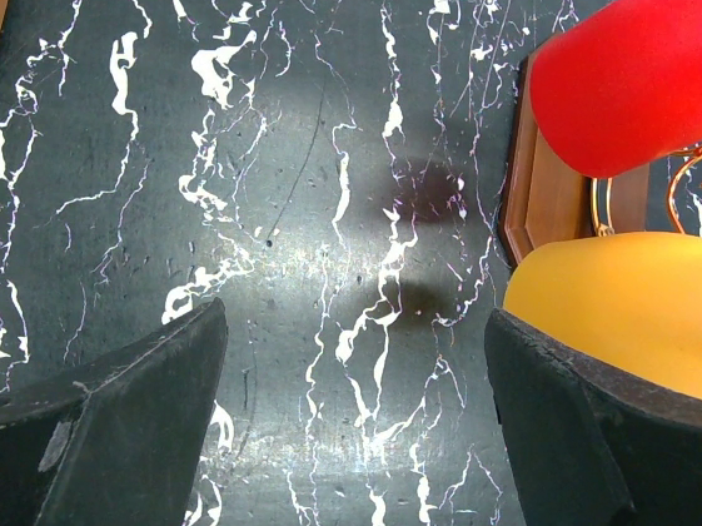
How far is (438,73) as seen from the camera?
1.200ft

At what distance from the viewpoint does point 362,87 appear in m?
0.343

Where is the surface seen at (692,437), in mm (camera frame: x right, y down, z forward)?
(39, 20, 55)

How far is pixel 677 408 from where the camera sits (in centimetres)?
7.2

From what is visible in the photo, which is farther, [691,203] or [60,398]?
[691,203]

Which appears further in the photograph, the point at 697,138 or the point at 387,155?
the point at 387,155

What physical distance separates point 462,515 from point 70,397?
322mm

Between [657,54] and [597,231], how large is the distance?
0.188 metres

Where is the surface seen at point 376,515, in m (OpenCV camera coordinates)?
(0.016, 0.162, 0.315)

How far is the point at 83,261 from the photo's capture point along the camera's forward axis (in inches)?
10.79

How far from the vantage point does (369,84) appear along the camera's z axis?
34.5cm

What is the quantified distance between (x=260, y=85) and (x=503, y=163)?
191mm

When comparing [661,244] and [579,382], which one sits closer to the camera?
[579,382]

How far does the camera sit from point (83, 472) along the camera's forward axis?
0.074 meters

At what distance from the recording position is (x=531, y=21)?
0.402 m

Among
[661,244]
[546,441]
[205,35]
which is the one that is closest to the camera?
[546,441]

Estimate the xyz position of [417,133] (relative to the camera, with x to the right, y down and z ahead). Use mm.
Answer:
(48, -94, 354)

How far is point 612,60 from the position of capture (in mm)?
212

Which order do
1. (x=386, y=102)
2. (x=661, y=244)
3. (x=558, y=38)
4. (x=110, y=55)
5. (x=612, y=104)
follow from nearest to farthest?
1. (x=661, y=244)
2. (x=612, y=104)
3. (x=558, y=38)
4. (x=110, y=55)
5. (x=386, y=102)

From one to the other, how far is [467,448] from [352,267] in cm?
15.1

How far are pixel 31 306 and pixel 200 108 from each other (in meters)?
0.148

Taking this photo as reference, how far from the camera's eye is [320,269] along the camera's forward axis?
12.58 inches

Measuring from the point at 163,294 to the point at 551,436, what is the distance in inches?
9.53
